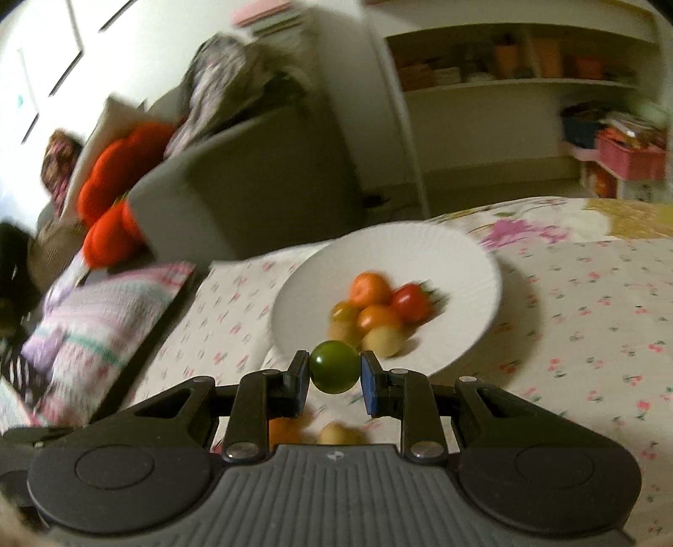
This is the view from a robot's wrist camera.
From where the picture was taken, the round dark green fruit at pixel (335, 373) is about 13 cm away.
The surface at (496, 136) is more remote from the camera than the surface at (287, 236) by 39 cm.
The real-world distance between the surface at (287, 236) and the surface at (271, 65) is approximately 59 cm.
